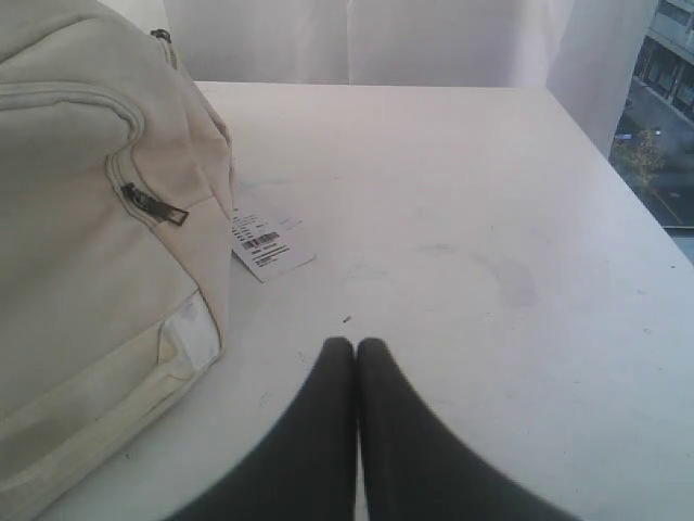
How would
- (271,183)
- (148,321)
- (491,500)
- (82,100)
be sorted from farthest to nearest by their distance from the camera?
1. (271,183)
2. (148,321)
3. (82,100)
4. (491,500)

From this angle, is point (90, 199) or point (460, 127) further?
point (460, 127)

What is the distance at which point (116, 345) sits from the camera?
0.932 feet

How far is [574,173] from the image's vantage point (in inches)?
20.91

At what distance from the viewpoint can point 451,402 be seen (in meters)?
0.305

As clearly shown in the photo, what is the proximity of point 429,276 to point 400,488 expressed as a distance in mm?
336

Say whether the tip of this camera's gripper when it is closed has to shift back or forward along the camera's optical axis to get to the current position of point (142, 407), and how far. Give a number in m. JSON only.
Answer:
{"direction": "forward", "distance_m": 0.154}

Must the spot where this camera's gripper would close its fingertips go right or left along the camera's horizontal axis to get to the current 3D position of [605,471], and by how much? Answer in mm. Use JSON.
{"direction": "right", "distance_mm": 130}

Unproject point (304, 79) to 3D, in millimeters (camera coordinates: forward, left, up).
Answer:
(766, 60, 226)

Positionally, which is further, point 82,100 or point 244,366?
point 244,366

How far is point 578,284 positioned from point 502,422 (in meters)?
0.144

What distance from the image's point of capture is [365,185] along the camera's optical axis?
503 mm

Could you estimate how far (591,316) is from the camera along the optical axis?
36.6 cm

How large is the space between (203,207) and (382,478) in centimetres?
28.9

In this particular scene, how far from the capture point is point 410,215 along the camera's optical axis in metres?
0.462

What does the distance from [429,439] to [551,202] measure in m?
0.448

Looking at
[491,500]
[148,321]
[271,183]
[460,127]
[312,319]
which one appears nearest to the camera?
[491,500]

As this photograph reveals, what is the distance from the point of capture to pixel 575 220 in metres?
0.462

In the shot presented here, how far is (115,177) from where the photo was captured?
0.280 m

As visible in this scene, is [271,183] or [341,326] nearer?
[341,326]

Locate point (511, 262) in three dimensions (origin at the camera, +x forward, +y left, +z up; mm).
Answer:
(412, -127, -18)

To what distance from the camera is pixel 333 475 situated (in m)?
0.069

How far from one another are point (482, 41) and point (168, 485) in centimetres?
66.4

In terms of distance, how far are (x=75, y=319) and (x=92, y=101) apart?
0.361 ft

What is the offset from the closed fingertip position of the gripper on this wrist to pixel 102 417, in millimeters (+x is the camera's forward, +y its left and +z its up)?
(142, 120, -53)

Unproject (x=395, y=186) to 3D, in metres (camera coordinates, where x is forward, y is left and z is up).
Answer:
(0.502, -0.046, 0.049)

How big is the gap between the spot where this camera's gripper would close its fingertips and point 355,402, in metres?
0.028
